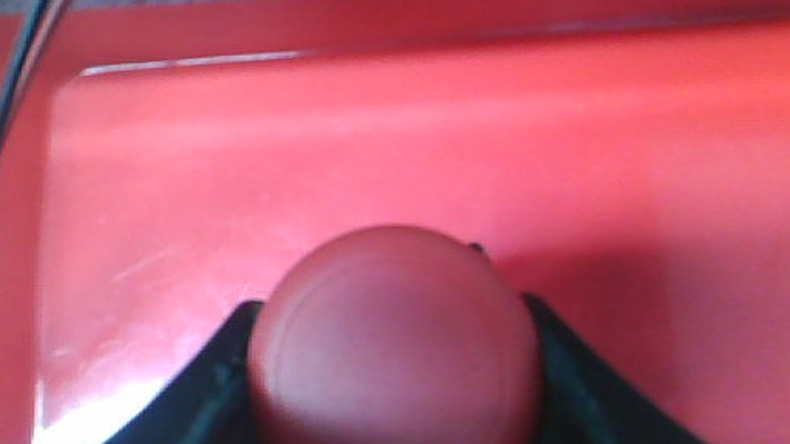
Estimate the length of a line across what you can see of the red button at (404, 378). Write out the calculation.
True size ≈ 3.5 cm
Edges: (252, 378), (539, 378)
Size in the image = 539 - 252 = 287 px
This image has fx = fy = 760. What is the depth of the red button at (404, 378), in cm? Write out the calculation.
Distance = focal length × true size / size in the image = 760 × 3.5 / 287 = 9.3 cm
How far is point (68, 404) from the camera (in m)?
0.19
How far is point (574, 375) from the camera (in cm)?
8.8
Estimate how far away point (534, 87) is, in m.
0.21
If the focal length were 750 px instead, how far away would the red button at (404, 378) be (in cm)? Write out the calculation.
Distance = focal length × true size / size in the image = 750 × 3.5 / 287 = 9.1 cm
